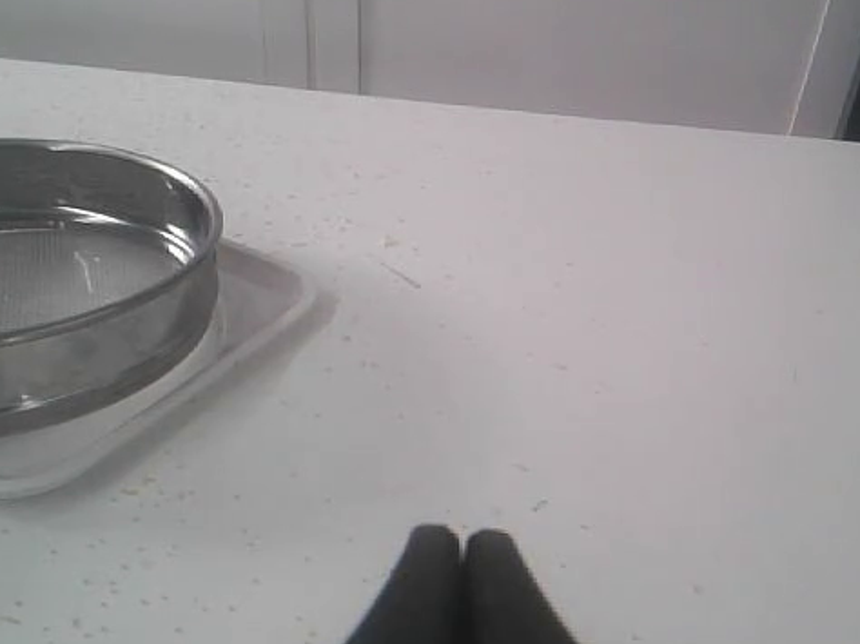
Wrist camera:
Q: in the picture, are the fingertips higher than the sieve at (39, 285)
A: No
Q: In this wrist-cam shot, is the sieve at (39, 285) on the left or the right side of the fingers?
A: Left
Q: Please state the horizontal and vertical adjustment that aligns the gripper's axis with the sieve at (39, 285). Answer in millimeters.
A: 209 mm to the left, 54 mm down
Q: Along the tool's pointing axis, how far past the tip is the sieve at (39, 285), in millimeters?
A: Approximately 340 mm
